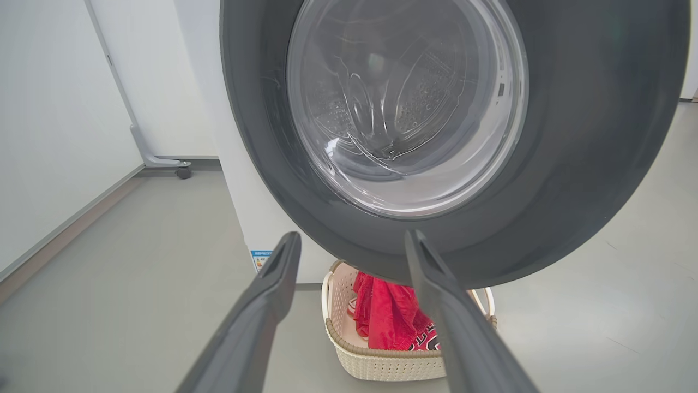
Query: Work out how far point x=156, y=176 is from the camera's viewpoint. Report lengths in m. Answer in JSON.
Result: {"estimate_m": 1.043}
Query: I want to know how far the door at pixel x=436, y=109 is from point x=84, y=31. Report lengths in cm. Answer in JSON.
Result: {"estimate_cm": 110.8}
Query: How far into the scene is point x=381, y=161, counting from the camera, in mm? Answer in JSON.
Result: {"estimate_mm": 460}
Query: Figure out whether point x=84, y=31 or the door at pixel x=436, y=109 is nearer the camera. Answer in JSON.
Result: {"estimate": "door at pixel x=436, y=109"}
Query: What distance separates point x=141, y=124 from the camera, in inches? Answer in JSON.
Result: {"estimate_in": 39.6}
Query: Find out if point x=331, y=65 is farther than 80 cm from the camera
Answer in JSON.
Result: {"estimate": false}
